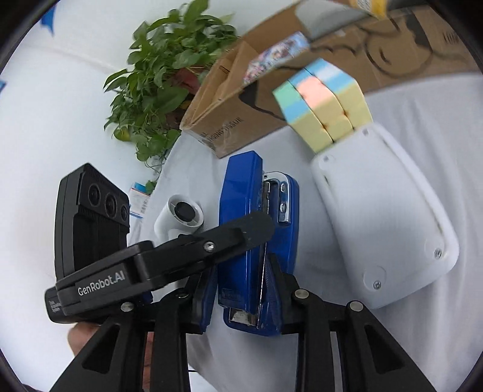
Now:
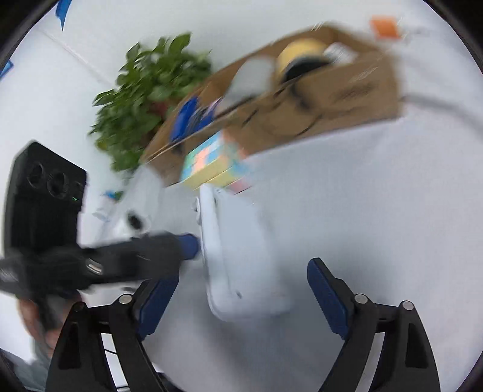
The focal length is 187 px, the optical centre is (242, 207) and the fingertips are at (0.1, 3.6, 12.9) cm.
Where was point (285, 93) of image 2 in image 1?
[401, 21]
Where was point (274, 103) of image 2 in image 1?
[390, 30]
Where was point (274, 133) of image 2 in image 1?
[384, 69]
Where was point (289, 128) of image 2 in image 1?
[405, 63]
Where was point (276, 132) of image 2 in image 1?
[387, 69]
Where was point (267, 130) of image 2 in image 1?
[377, 65]
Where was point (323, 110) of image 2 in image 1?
[434, 48]
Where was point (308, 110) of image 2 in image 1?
[424, 45]
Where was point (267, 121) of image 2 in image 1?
[379, 53]
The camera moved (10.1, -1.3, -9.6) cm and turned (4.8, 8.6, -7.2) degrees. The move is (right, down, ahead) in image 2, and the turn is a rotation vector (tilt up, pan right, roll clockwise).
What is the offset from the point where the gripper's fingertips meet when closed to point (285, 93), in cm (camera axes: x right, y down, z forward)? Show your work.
Match in image 1: (401, 21)
Lens distortion: too large to triangulate
Depth ≈ 17.5 cm
Right of the camera ≈ 4.8 cm
Down from the camera ≈ -12.6 cm
Offset = (right, down, depth) − fingertips = (4.8, -12.6, 17.5) − (0.1, 3.6, 12.9) = (4.7, -16.2, 4.6) cm
If I closed now, would that point be between the fingertips? no
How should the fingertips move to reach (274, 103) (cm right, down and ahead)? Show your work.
Match in image 1: (390, 30)
Lens distortion: too large to triangulate
Depth ≈ 18.9 cm
Right of the camera ≈ 3.8 cm
Down from the camera ≈ -12.0 cm
Offset = (right, down, depth) − fingertips = (3.8, -12.0, 18.9) − (0.1, 3.6, 12.9) = (3.7, -15.6, 6.0) cm
If I closed now, would that point be between the fingertips? no
